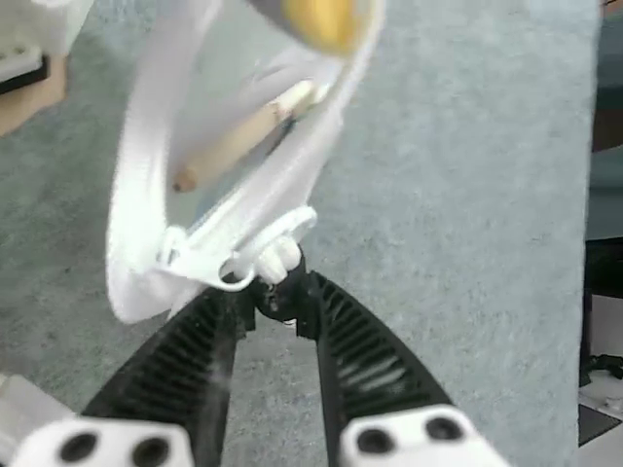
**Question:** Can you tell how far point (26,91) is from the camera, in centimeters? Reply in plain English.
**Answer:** Relative to the camera, point (26,91) sits at a depth of 23.6 centimeters.

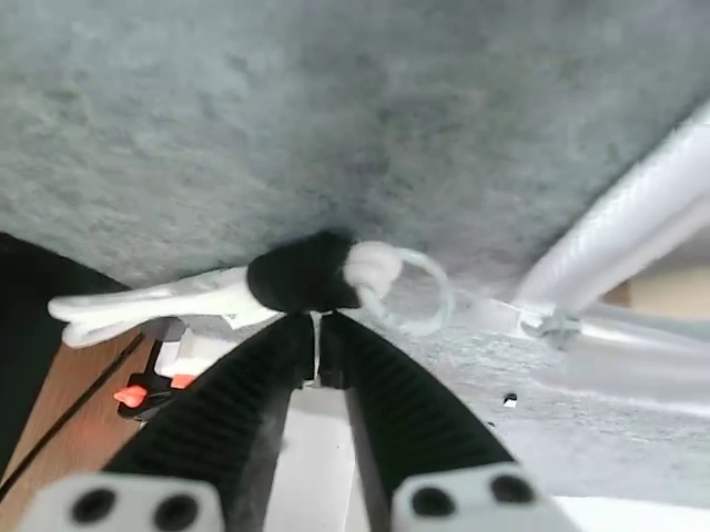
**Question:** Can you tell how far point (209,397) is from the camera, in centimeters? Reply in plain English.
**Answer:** Relative to the camera, point (209,397) sits at a depth of 10.0 centimeters.

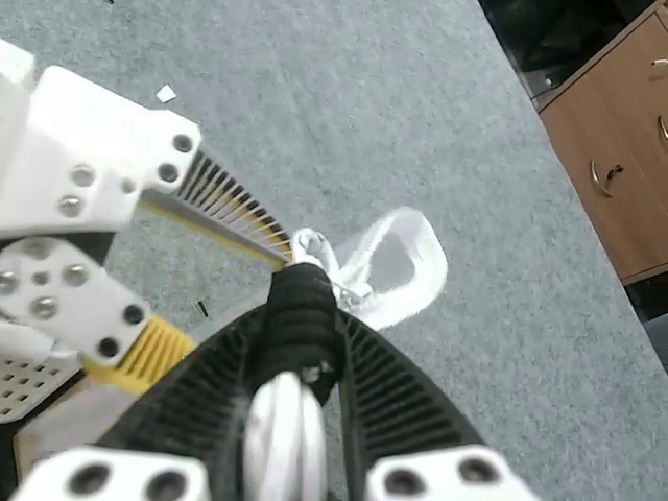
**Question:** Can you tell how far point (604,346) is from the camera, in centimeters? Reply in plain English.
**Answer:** Relative to the camera, point (604,346) sits at a depth of 47.4 centimeters.

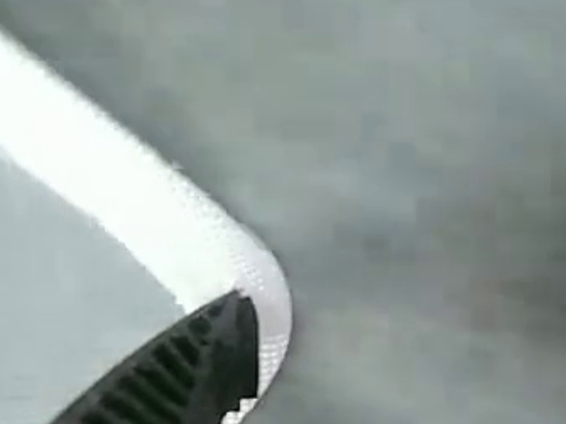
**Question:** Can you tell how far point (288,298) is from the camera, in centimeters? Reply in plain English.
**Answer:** Relative to the camera, point (288,298) sits at a depth of 13.3 centimeters.

